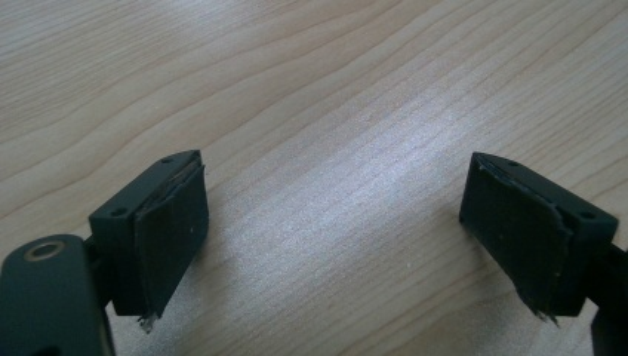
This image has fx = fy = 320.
Distance, the spot at pixel (510, 70) to the spot at pixel (379, 232)? Give it in inches. Answer in a sentence.
Answer:
In the real scene, the spot at pixel (510, 70) and the spot at pixel (379, 232) are separated by 3.5 in, point to point.
Please tell me the depth of the spot at pixel (550, 295) as seen from the camera. Give it in inches. Answer in a sentence.
Answer:
From the lens, the spot at pixel (550, 295) is about 2.4 in away.
At what distance from the camera does the spot at pixel (182, 116) appear? Give it in inches. Answer in a sentence.
Answer:
Measured from the camera, the spot at pixel (182, 116) is 4.6 in away.
how far away is the spot at pixel (523, 28) from the camera in this shot
Give it in inches. Answer in a sentence.
Answer:
The distance from the camera to the spot at pixel (523, 28) is 5.5 in.
Tell me which of the spot at pixel (510, 70) and the spot at pixel (387, 248) is more distant from the lens. Answer in a sentence.
Answer:
Between the spot at pixel (510, 70) and the spot at pixel (387, 248), the more distant from the lens is the spot at pixel (510, 70).
